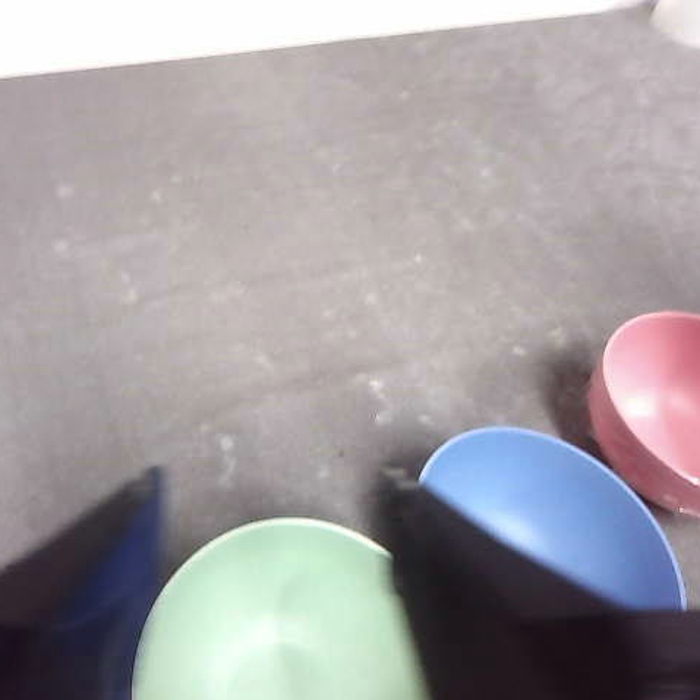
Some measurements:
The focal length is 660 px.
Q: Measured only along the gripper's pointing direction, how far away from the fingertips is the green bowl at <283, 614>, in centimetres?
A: 19.0 cm
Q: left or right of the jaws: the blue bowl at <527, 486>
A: right
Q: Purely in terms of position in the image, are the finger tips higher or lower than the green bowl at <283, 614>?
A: higher
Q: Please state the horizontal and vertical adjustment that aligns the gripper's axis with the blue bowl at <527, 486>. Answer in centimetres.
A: 16.2 cm to the right and 15.7 cm down
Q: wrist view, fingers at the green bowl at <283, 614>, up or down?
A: down
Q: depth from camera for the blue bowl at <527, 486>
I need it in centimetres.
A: 42.5 cm
